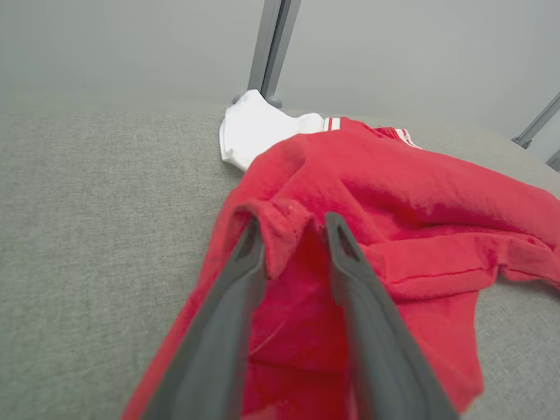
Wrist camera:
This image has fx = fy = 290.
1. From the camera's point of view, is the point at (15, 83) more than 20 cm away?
yes
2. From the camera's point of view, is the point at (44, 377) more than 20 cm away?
no
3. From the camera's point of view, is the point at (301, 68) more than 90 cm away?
no
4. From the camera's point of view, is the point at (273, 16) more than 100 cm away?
no
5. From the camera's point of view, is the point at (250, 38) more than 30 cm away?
yes
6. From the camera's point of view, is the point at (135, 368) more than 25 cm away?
no
